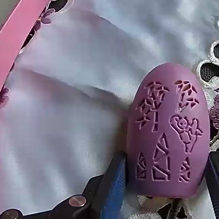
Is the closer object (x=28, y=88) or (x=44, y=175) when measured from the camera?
(x=44, y=175)

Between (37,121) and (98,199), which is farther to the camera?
(37,121)

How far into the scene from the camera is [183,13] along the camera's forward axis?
0.536ft

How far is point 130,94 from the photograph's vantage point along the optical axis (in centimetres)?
14.2

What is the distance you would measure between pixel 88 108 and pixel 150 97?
0.147 ft

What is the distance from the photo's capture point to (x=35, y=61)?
0.537 feet

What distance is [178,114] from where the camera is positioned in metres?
0.106

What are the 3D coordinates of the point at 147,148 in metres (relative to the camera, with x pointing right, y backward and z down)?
(0.018, -0.107, 0.018)

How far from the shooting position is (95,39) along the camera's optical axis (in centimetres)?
16.5

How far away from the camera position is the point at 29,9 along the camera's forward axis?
0.161 metres

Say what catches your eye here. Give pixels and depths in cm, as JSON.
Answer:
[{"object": "purple egg-shaped case", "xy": [168, 134], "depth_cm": 10.5}]

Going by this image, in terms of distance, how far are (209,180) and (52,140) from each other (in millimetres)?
93

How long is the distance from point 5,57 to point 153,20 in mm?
113

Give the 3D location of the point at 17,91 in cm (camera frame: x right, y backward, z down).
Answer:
(-6.6, -15.6, -1.2)

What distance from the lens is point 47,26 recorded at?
177 mm

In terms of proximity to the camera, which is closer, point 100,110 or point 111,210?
point 111,210

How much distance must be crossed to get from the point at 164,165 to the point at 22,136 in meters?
0.092

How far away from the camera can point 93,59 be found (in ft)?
0.518
